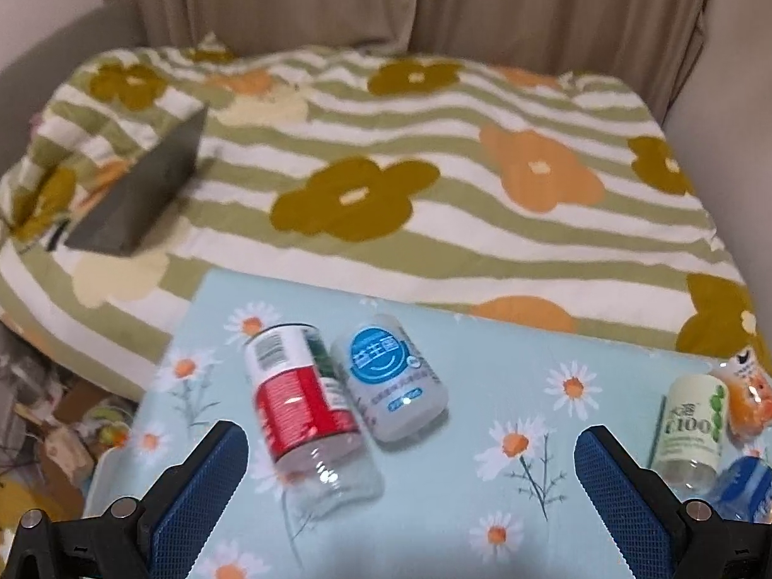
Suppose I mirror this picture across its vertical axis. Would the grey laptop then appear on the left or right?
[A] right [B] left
A
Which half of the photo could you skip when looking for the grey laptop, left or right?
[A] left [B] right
B
